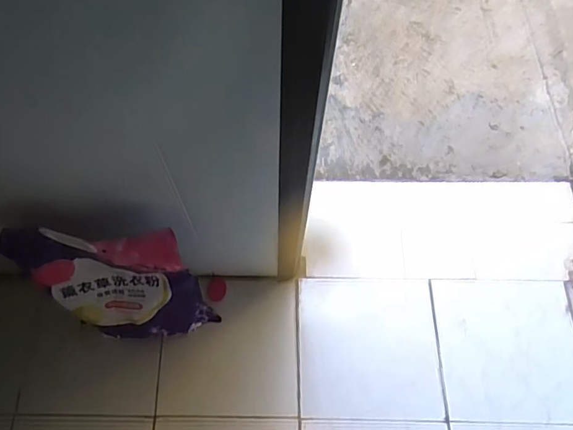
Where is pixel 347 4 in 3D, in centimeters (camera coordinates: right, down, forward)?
(20.2, -70.6, 154.6)

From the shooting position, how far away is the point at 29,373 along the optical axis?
102.3 centimetres

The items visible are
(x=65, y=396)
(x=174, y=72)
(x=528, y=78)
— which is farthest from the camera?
(x=528, y=78)

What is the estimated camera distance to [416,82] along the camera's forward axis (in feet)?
4.676

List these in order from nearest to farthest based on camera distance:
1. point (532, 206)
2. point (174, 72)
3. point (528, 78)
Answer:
point (174, 72)
point (532, 206)
point (528, 78)

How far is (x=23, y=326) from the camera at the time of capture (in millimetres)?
1036

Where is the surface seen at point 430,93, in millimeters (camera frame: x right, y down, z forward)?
(432, -366, 1408)

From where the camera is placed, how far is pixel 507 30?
149.8cm

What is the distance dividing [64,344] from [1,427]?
21.9cm

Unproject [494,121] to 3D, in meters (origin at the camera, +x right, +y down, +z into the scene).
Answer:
(0.603, -0.273, 1.368)

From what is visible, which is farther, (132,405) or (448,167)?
(448,167)

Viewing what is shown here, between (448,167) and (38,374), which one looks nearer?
(38,374)

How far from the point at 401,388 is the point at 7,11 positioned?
105.3 cm

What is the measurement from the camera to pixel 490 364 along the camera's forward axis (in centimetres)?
109.5

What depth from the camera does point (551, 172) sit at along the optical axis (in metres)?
1.274

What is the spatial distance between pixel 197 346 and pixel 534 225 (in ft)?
3.016

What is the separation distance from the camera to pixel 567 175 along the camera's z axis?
4.172ft

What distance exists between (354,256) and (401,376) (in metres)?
0.300

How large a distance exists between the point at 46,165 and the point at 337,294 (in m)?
0.717

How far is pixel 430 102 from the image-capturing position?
4.578ft

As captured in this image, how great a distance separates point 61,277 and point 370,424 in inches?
28.94

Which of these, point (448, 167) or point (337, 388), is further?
point (448, 167)

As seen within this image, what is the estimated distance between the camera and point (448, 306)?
113.6 centimetres
